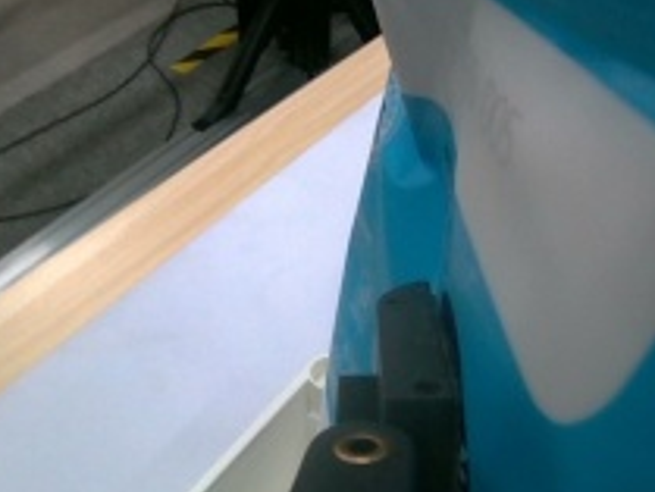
Prompt: I want the depth gap: how far behind the spot at (x=211, y=233) is the spot at (x=26, y=29), in meters?
Response: 1.398 m.

Prompt: Depth of the spot at (x=324, y=192) from the viewer, in meters?
Response: 0.494 m.

Prompt: how far away is the spot at (x=220, y=45) from the camera in this shot
Measure in meters.
Response: 1.854 m.

Prompt: I'd like to know the distance between the spot at (x=26, y=29) and the spot at (x=324, y=192). Measure in meters.
Response: 1.658 m.

Prompt: Looking at this photo, is the spot at (x=111, y=26) or the spot at (x=177, y=233) farther from where the picture was taken?
Response: The spot at (x=111, y=26).

Prompt: From the camera, how far is the spot at (x=427, y=355), in meters?
Response: 0.090 m.

